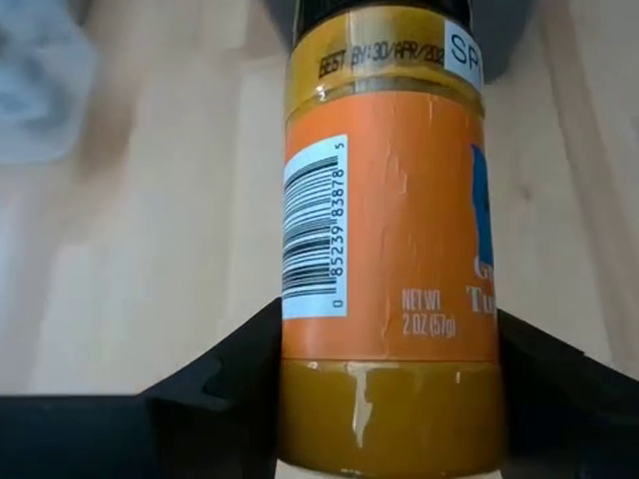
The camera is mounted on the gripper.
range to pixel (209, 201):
330 mm
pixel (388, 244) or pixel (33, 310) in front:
pixel (388, 244)
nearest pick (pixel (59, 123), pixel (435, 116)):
pixel (435, 116)
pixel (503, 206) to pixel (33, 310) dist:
348 mm
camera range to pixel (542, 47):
327 mm
